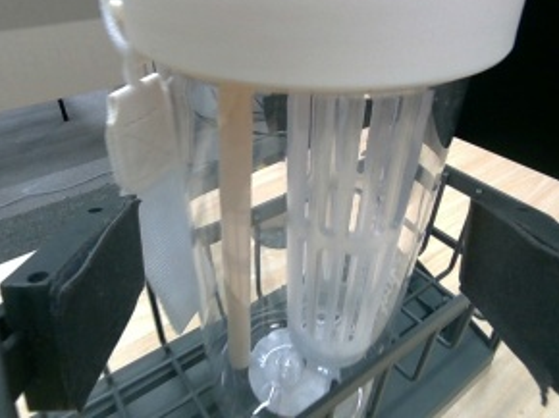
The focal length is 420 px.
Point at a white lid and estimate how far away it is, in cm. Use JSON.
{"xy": [276, 22], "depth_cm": 6.4}
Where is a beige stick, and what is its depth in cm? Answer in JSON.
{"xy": [234, 95], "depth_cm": 7.6}
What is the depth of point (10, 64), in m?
1.233
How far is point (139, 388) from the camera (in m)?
0.203
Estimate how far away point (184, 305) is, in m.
0.159
